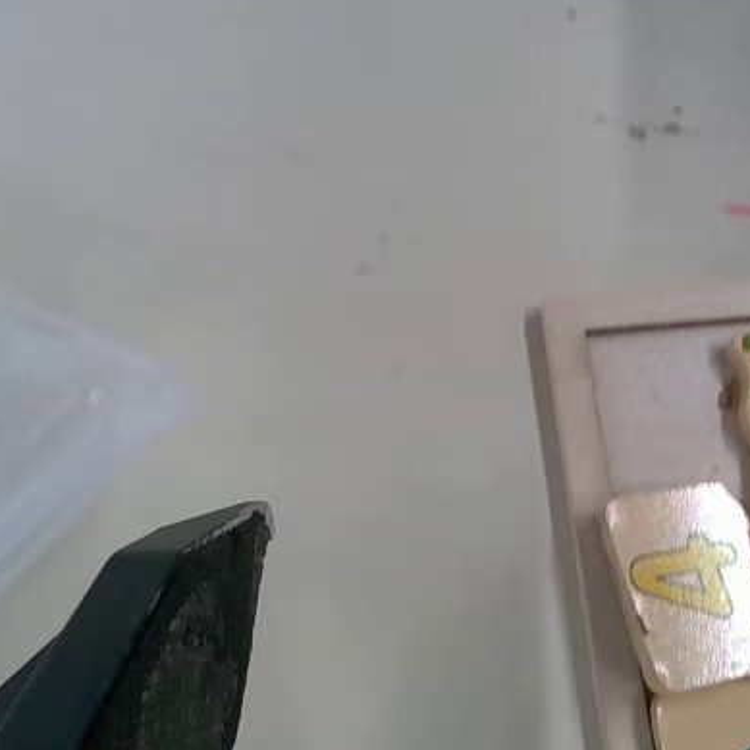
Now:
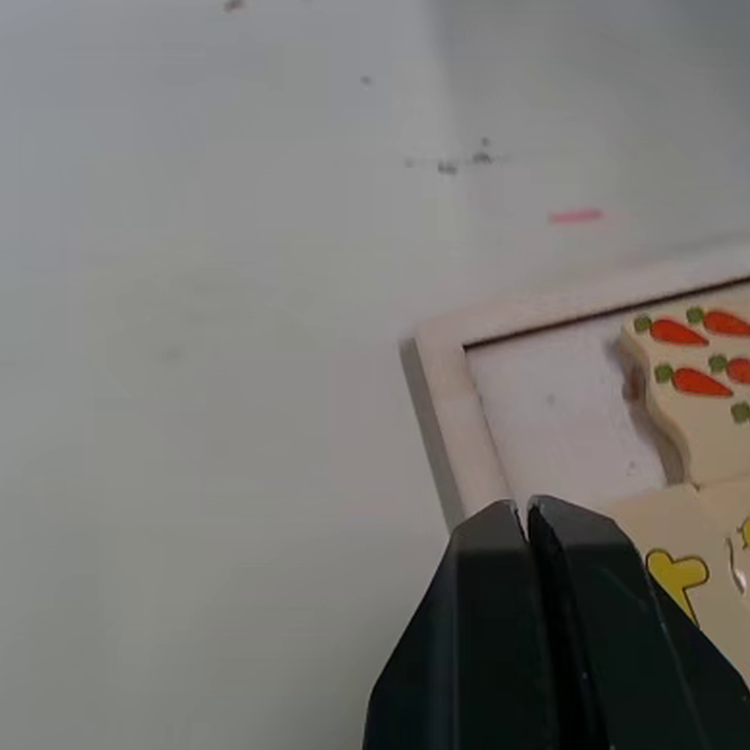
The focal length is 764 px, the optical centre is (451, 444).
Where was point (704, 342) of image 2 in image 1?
out of view
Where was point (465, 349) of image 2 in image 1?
[587, 335]
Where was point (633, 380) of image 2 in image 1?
[730, 390]
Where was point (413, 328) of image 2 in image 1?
[542, 303]
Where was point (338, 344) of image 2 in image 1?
[473, 307]
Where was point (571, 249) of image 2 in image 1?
[696, 251]
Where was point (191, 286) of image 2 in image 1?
[344, 224]
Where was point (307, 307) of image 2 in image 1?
[448, 265]
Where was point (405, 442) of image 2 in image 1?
[524, 412]
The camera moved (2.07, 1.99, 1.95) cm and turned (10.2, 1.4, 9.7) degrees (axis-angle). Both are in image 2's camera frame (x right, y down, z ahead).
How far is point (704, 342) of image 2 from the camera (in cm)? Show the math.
Match in image 1: out of view, so can't triangulate
Depth by eye ≈ 14.0 cm
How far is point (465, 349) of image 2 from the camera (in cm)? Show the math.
Match in image 1: (587, 335)
Lens distortion: small
Without the rotation = (587, 335) rotated by (-10.2, -1.4, -9.7) degrees = (558, 452)
Disparity in y = 452 - 349 = 103 px
Pixels from centre = 452 - 444 = 8 px
Depth = (focal length · move down - pixels from centre · move ahead) / disparity = (764 · 1.99 - 8 · 1.95) / 103 = (1520.36 - 15.6) / 103 = 1504.76 / 103 = 14.6 cm
